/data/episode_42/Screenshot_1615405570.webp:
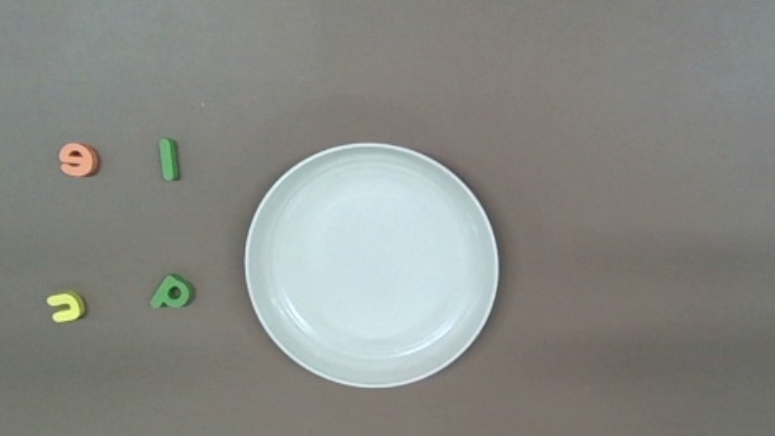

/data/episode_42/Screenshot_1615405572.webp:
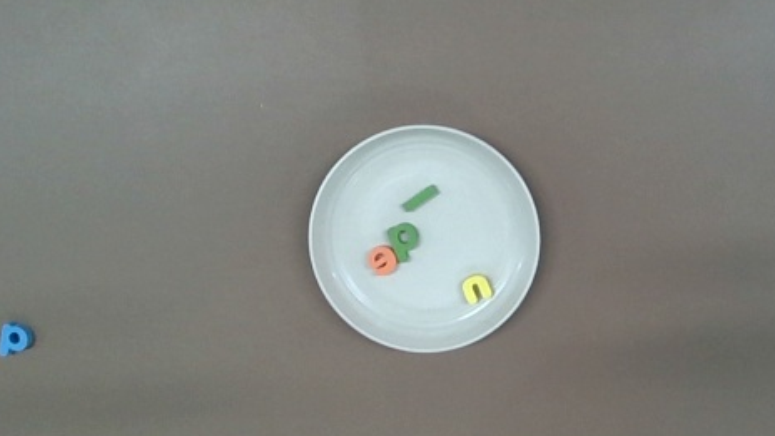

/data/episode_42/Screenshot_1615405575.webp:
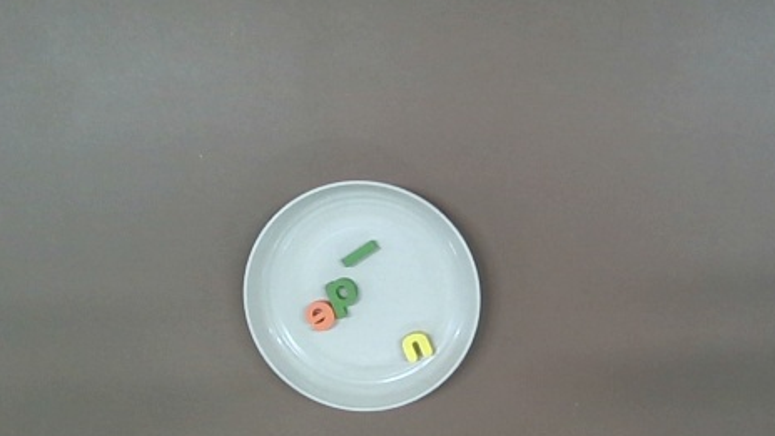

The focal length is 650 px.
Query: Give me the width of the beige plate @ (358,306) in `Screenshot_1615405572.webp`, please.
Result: It measures about 201 mm.
